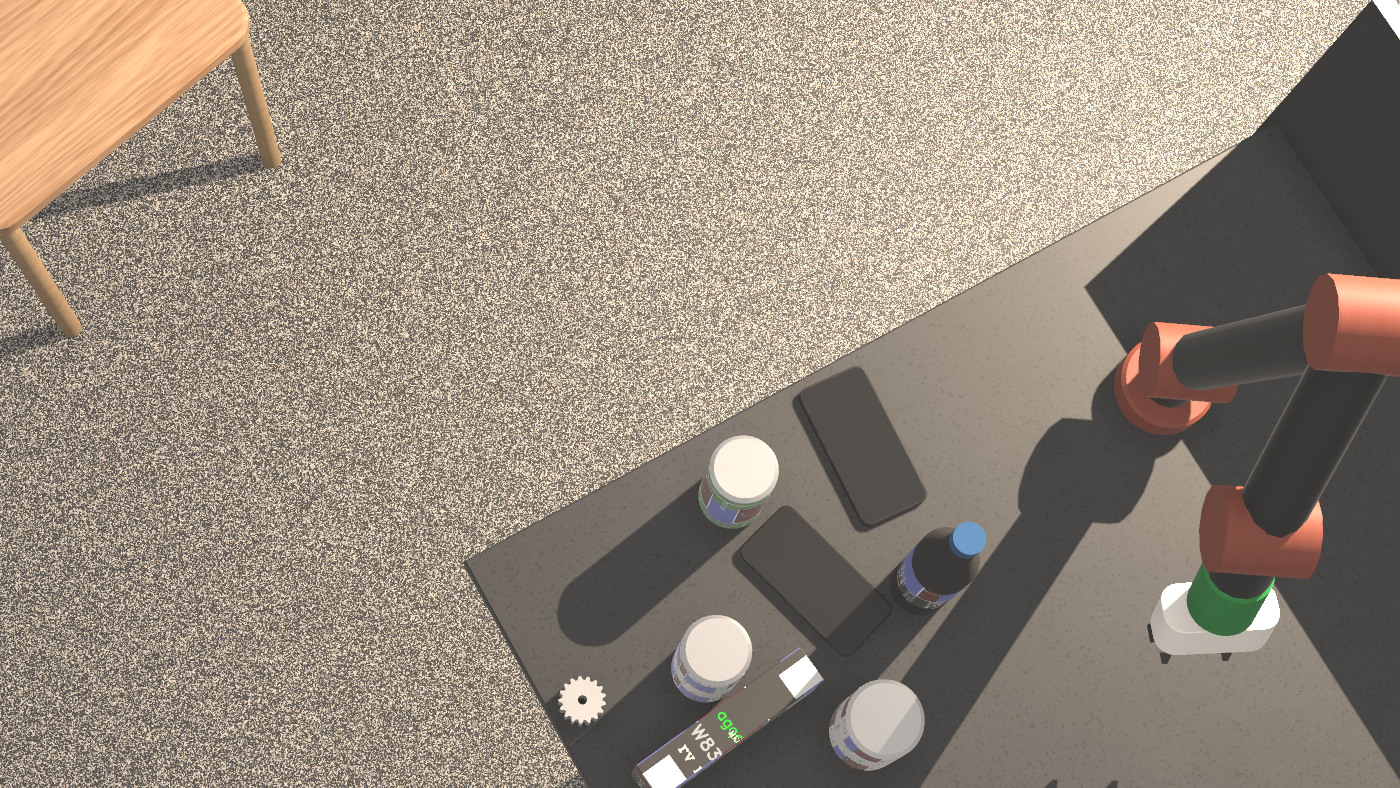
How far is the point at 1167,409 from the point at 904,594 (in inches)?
13.35

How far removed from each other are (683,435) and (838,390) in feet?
3.10

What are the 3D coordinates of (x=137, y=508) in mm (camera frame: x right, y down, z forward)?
(-791, 161, 2949)

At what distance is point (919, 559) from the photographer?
1.94 metres

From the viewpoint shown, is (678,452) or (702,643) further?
(678,452)

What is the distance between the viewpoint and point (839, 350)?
3.11m

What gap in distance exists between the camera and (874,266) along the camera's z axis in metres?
3.15

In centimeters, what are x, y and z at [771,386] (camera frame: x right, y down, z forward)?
(10.5, -1.1, 308.2)

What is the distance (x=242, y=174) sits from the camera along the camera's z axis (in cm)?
309.7

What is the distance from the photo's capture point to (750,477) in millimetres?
1971

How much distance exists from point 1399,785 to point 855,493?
0.61 metres

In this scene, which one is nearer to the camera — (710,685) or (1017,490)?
(710,685)

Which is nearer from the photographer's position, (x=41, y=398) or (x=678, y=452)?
(x=678, y=452)

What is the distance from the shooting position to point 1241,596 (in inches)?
71.21

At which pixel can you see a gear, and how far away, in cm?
(585, 693), 200.2 cm

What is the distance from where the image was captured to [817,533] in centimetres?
207.9

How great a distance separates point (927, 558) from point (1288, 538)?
1.122ft

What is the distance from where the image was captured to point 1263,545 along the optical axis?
1731mm

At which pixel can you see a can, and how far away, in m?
(877,725), 1.930 m
